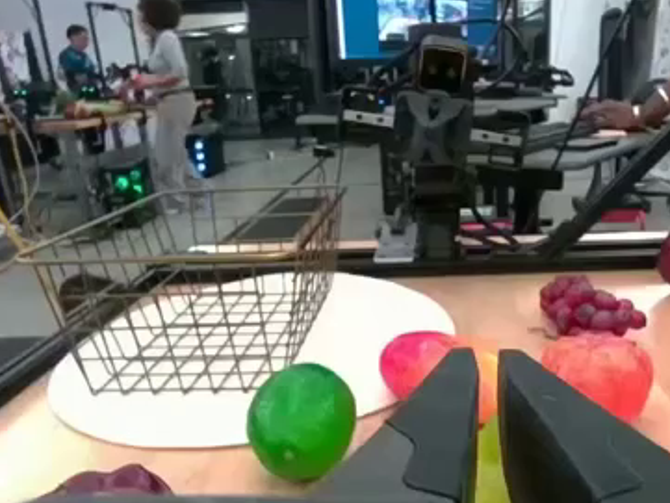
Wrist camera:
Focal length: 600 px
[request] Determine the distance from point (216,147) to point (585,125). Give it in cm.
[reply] 451.7 cm
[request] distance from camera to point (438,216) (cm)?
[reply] 75.3 cm
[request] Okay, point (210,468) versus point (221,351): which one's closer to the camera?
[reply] point (210,468)
